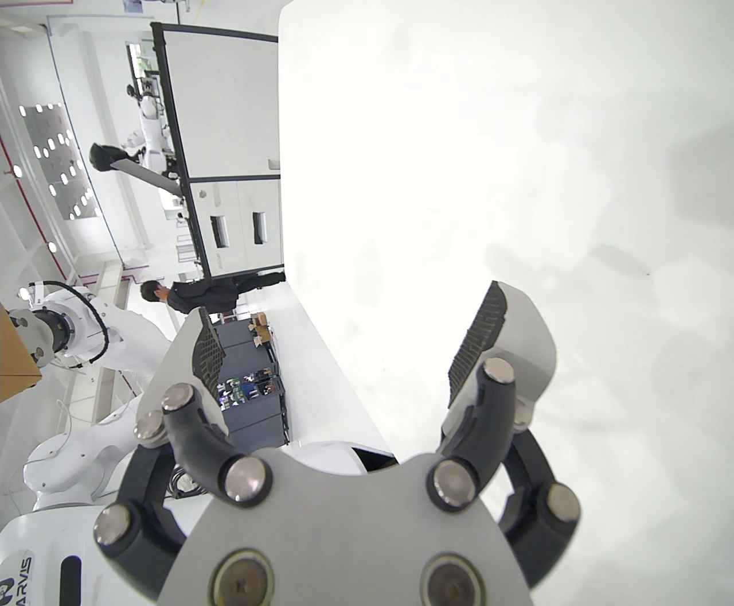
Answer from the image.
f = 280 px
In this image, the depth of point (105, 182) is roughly 16 feet.
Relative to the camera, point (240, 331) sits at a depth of 18 feet.
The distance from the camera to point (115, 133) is 15 feet.
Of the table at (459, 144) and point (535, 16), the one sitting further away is the table at (459, 144).
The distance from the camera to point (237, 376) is 15 feet.
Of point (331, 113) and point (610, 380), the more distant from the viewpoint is point (331, 113).
